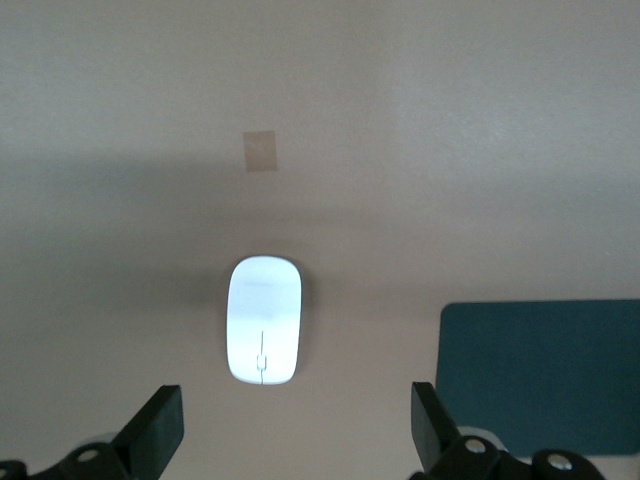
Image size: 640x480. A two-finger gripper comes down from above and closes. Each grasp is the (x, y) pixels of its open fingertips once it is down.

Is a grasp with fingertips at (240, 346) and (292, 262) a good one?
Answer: No

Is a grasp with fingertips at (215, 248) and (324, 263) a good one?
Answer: No

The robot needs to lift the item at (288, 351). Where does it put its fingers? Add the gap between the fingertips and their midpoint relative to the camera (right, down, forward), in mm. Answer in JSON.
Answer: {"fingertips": [[217, 321], [313, 322]], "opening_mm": 82, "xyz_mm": [-49, 66, 330]}

